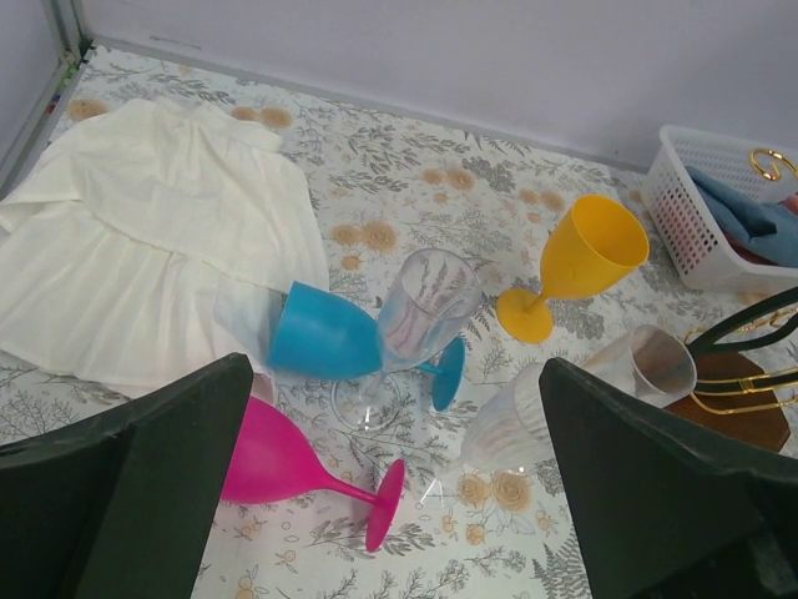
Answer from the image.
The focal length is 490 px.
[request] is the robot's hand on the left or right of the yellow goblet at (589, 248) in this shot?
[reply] Left.
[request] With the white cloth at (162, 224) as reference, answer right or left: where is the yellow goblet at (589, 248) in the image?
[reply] Right.
